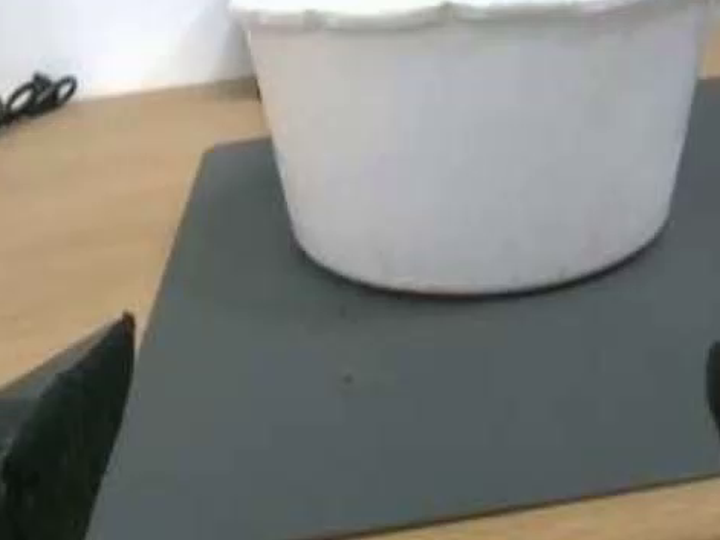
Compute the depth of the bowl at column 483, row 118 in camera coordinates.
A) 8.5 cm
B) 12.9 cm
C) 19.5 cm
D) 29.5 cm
D

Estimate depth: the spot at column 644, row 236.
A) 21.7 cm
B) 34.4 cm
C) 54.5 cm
B

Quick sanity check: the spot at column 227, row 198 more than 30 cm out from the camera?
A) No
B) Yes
B

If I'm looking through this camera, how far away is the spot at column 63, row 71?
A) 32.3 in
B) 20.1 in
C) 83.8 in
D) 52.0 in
A

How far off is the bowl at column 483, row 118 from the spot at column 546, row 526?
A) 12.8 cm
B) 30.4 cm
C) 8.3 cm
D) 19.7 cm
A

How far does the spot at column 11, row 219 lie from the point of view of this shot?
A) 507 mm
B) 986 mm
A

